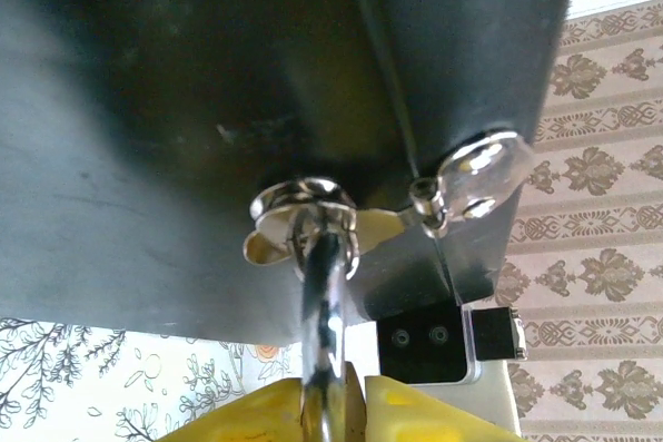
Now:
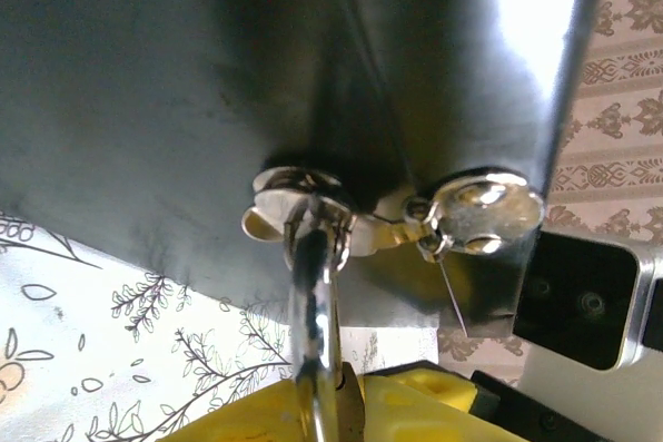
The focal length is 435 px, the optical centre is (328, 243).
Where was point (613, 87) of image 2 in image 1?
[542, 146]
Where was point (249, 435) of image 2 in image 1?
on the gripper
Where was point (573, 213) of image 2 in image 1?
[513, 264]
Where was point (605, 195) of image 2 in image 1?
[542, 247]
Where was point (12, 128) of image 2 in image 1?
out of view
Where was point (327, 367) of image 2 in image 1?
moved
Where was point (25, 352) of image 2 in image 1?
out of view
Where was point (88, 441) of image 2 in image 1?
out of view
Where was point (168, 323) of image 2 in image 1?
out of view
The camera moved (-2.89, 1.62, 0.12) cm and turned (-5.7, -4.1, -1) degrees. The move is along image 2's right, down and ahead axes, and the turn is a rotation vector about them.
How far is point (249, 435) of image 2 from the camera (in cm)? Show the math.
Same point in image 1: it moves with the camera, so can't triangulate
Depth ≈ 7.0 cm
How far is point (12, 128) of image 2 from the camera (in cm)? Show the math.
Same point in image 1: out of view, so can't triangulate
Depth ≈ 5.6 cm
